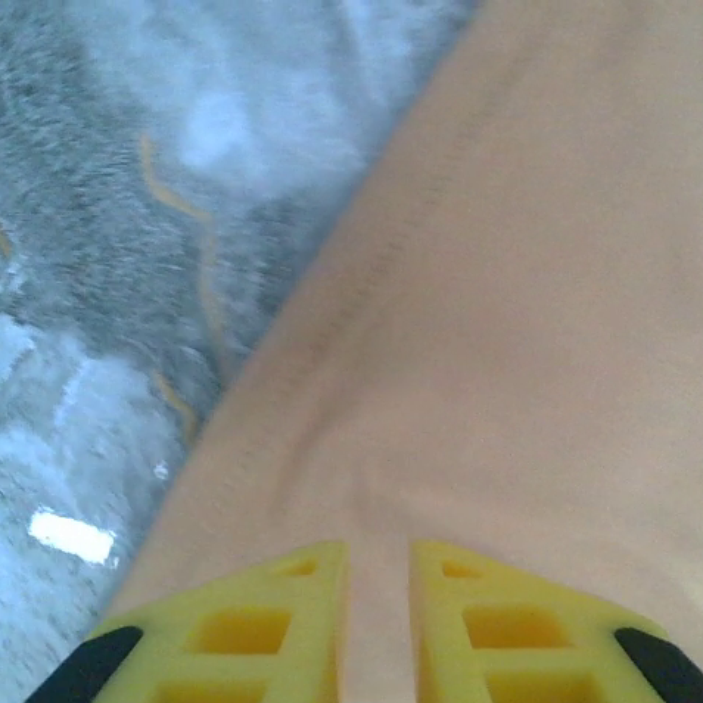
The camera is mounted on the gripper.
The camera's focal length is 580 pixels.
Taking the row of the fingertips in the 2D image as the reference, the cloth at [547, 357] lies above it.
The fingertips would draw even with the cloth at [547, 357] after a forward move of 4.7 centimeters.
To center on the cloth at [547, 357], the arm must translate right.
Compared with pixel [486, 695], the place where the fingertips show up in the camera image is higher.
